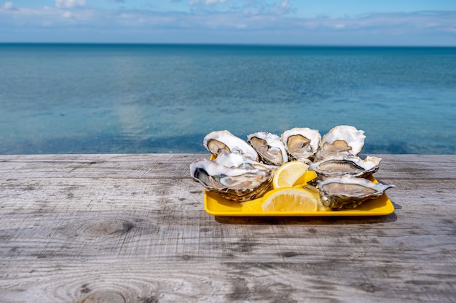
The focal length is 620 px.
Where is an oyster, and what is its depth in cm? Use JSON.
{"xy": [233, 179], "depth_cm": 73.5}
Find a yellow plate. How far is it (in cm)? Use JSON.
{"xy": [256, 210], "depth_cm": 67.7}
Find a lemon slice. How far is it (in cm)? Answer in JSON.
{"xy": [290, 200], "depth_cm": 66.8}
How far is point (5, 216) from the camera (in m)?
0.697
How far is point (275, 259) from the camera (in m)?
0.606
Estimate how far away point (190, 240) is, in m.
0.640
